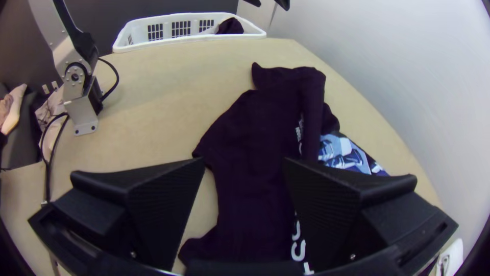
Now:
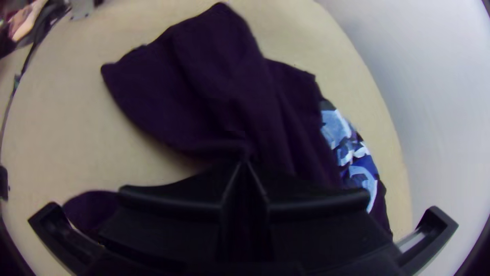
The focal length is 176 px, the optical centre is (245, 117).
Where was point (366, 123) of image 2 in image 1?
[371, 141]
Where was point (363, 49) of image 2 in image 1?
[342, 66]
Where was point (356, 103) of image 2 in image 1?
[358, 129]
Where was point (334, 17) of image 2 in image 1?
[305, 44]
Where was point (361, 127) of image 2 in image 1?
[368, 147]
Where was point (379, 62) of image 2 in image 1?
[360, 73]
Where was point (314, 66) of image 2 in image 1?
hidden
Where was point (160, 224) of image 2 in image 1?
on the gripper
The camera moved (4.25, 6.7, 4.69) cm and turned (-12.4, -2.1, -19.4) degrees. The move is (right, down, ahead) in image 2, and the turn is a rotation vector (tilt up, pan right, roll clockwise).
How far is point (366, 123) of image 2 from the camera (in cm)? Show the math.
Match in image 1: (371, 141)
Lens distortion: too large to triangulate
Depth by eye ~ 27.0 cm
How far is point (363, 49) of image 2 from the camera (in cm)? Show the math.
Match in image 1: (342, 66)
Lens distortion: too large to triangulate
Depth by eye ~ 50.5 cm
